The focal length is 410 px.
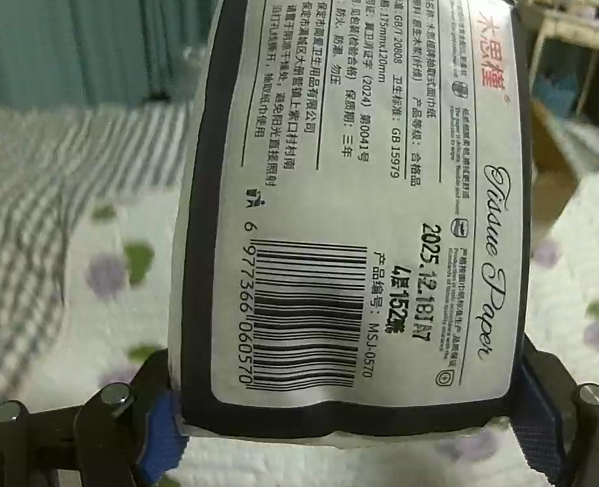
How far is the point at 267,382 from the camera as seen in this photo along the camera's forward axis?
0.084 metres

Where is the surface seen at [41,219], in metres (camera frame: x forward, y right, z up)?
(0.418, -0.315, 0.020)

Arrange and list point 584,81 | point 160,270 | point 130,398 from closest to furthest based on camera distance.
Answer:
point 130,398, point 160,270, point 584,81

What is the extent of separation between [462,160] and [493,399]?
0.058 m

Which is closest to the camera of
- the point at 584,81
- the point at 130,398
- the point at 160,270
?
the point at 130,398

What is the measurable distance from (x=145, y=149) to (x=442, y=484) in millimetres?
534

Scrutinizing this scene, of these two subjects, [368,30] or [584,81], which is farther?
[584,81]

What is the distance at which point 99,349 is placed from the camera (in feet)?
1.104

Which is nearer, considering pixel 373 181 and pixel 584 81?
pixel 373 181

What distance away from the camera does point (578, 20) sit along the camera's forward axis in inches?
58.53

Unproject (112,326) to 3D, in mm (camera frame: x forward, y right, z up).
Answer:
(354, -181, -81)

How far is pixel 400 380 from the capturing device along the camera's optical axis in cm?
8.5

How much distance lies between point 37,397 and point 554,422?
0.377 m

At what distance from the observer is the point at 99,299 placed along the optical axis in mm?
372

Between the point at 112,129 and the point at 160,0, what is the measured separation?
1.756 meters

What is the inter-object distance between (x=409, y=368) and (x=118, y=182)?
490mm

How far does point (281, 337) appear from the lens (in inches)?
3.28

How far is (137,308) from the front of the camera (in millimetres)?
367

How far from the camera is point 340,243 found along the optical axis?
82 mm

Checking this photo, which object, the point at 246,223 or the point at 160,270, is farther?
the point at 160,270

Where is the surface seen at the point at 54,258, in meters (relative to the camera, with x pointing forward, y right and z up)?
(0.392, -0.275, -0.023)

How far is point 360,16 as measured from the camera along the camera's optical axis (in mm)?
82

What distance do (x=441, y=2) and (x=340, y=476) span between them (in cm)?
29.7
